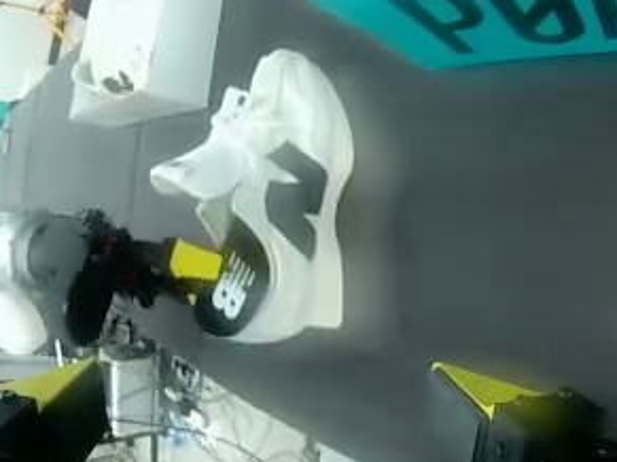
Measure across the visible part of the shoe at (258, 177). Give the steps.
Real span ≈ 23.6 cm
Edges: (229, 89), (308, 324)
Span in the image = √((308 - 229)² + (324 - 89)²) = 248 px
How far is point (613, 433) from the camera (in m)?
0.22
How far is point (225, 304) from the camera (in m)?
0.37
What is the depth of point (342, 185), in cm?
42.2
